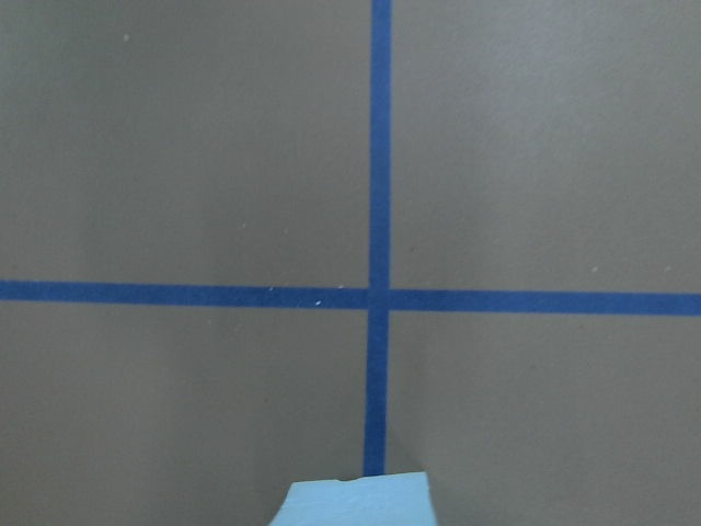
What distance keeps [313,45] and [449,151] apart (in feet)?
0.28

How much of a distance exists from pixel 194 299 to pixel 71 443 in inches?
3.58

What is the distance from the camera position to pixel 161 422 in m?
0.24

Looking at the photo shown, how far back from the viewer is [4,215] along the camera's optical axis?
0.26 m

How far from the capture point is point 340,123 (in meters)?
0.25

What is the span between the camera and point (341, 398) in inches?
9.28

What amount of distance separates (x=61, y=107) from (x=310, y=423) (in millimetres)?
202

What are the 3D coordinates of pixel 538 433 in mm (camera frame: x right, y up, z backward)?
(85, -78, -228)

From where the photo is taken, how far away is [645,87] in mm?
239

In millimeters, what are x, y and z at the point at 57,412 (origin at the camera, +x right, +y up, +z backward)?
(-142, -74, -245)

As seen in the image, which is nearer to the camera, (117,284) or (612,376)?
(612,376)

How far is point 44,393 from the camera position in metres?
0.25

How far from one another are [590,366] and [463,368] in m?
0.06

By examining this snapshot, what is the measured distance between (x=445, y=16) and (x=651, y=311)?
0.17 meters

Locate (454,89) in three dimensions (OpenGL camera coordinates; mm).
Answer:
(50, 83, -245)

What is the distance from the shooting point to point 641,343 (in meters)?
0.23

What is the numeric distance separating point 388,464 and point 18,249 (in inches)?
8.29

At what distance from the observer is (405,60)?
9.74 inches

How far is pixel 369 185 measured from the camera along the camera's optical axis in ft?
0.80
